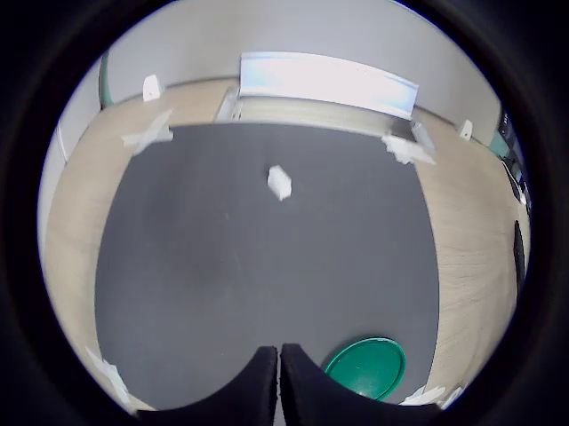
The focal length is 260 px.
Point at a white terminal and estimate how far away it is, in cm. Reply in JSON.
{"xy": [279, 183], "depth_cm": 23.8}
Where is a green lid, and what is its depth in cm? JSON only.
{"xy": [366, 366], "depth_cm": 17.5}
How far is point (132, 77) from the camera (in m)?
0.29
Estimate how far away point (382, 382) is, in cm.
16.4
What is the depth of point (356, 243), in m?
0.23
